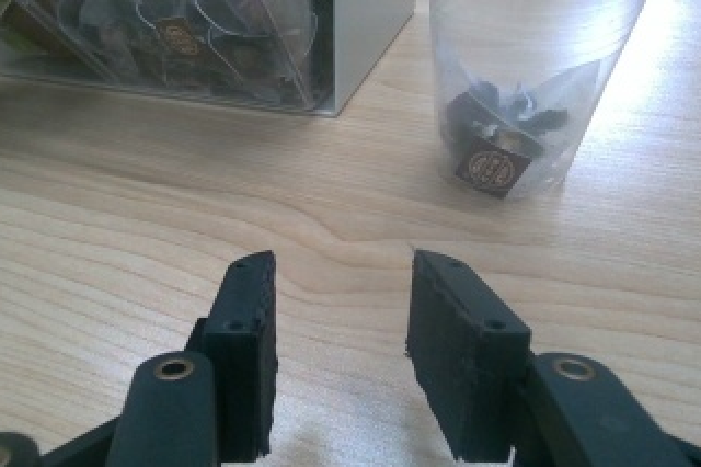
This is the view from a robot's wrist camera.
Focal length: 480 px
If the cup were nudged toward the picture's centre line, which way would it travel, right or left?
left
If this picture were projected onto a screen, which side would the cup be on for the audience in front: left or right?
right
